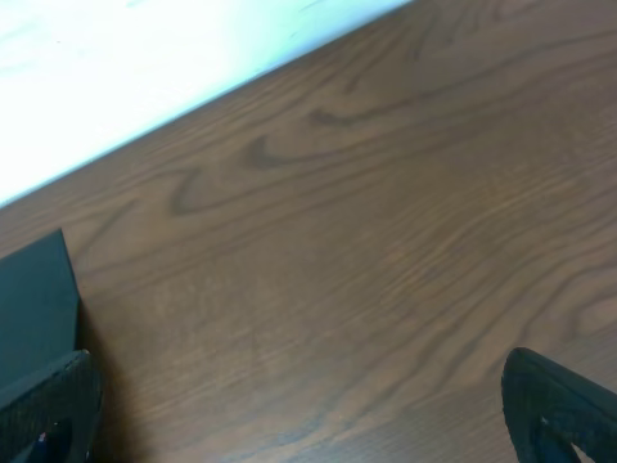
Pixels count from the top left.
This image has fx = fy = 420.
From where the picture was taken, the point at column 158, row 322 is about 397 mm away.
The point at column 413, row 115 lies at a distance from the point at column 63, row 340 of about 396 mm.
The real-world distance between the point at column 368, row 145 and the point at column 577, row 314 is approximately 229 mm.
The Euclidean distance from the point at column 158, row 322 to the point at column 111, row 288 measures 64 mm.
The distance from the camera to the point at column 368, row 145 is 406 mm.
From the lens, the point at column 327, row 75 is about 430 mm away.
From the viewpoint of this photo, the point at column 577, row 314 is 346 mm away.
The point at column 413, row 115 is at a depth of 406 mm.
